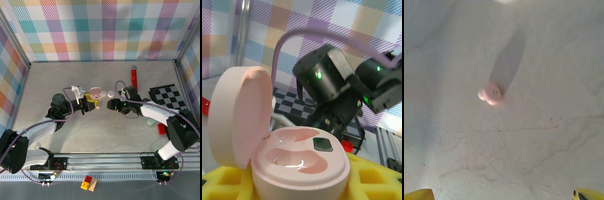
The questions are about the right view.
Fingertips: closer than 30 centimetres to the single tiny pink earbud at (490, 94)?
yes
